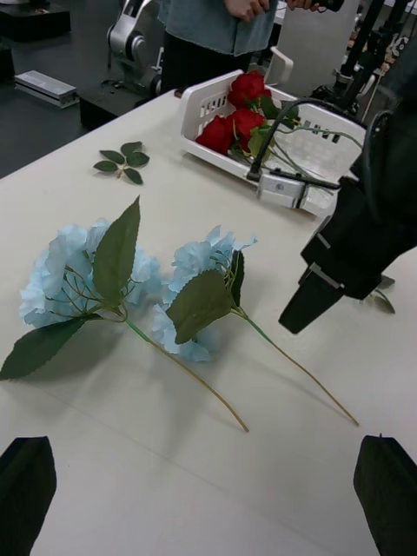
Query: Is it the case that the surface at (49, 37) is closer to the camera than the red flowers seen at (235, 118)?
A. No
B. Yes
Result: A
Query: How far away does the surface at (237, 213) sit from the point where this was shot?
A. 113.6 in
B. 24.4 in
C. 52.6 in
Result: B
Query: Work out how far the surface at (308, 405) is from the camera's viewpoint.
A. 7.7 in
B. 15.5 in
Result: B
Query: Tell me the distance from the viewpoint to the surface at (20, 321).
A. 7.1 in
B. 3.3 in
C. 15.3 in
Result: C
